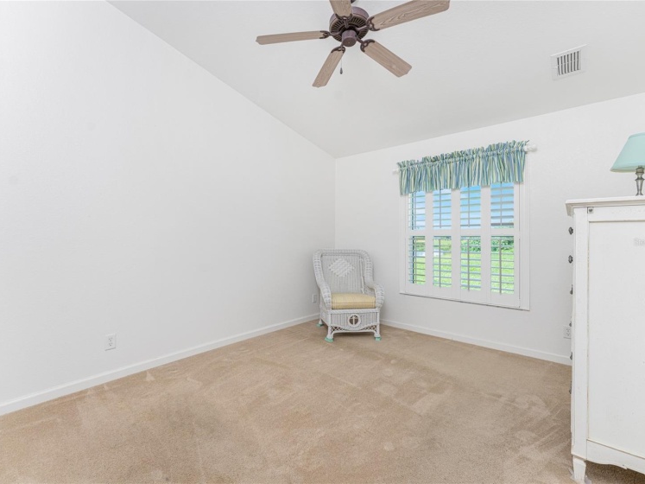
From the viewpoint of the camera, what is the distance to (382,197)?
13.7 feet

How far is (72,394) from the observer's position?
7.31 ft

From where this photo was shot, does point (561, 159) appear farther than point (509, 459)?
Yes

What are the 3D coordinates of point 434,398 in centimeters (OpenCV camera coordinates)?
(80, 111, 225)

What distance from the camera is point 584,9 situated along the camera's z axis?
198 cm

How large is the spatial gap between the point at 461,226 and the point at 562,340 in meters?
1.41

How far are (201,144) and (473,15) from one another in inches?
97.9

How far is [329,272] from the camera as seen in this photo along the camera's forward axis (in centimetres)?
415

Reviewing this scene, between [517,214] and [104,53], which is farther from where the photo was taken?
[517,214]

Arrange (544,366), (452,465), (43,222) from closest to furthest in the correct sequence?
(452,465), (43,222), (544,366)

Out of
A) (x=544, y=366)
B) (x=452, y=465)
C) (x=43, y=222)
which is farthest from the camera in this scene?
(x=544, y=366)

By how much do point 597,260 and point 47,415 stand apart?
3205 millimetres

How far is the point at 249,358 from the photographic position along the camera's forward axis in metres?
2.95

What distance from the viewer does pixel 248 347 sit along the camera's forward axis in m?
3.26

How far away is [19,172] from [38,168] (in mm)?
106

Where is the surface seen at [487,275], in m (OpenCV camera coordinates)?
(1.75, 0.35, 3.36)

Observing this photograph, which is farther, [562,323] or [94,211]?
[562,323]

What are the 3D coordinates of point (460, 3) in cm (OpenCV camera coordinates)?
(91, -157, 209)

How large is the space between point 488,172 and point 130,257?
350 cm

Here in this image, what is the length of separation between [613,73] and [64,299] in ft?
14.5

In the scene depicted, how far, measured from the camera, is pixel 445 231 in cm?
365

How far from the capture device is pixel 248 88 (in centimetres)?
334

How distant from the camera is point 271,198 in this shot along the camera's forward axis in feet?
12.5
